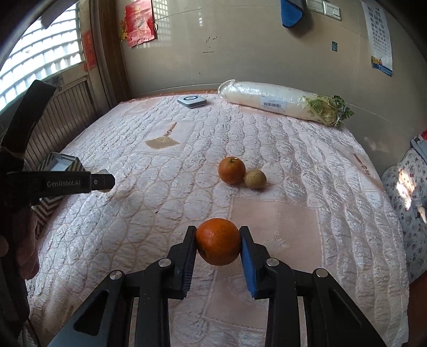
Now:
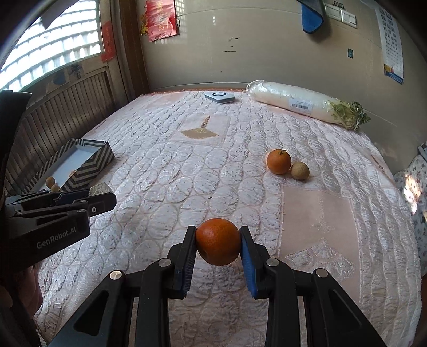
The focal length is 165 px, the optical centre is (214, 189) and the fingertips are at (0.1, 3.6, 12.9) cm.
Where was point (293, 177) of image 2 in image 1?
[247, 186]
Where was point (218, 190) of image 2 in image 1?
[165, 205]
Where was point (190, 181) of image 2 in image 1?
[142, 195]
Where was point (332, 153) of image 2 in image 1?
[303, 155]
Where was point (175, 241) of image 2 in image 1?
[122, 255]
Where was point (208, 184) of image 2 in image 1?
[157, 197]
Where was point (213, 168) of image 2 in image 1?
[165, 181]
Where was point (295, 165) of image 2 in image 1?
[249, 173]
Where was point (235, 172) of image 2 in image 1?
[185, 184]
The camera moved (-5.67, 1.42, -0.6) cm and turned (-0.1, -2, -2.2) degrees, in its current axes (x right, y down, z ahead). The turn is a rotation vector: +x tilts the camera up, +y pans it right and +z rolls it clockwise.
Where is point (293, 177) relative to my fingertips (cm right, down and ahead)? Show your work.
In image 1: (247, 186)
Lens distortion: too large to triangulate
Estimated depth: about 20.2 cm
Right of the camera: about 10.5 cm
Down from the camera: about -1.7 cm
Offset = (right, down, depth) - fingertips = (10.5, -1.7, 20.2) - (0.1, 3.6, 12.9) = (10.4, -5.3, 7.3) cm
Between the fingers? no
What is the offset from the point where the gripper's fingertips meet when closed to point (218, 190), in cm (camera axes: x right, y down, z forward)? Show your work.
In image 1: (165, 205)
Lens distortion: small
Without the rotation = (165, 205) rotated by (0.1, 2, 2.2) degrees = (171, 203)
Disparity in x = 171 - 218 = -47 px
Pixels from centre = 171 - 214 = -43 px
Depth = (focal length * move right - pixels from centre * move ahead) / disparity = (165 * (-5.67) - (-43) * (-0.6)) / (-47) = (-935.55 - 25.8) / (-47) = -961.35 / (-47) = 20.5 cm
Right of the camera = (x - centre x) * depth / focal length = (218 - 214) * 20.5 / 165 = 0.5 cm
Down from the camera = (y - centre y) * depth / focal length = (190 - 189) * 20.5 / 165 = 0.1 cm
Offset = (right, down, depth) - fingertips = (0.5, 0.1, 20.5) - (0.1, 3.6, 12.9) = (0.4, -3.5, 7.6) cm
Between the fingers? no
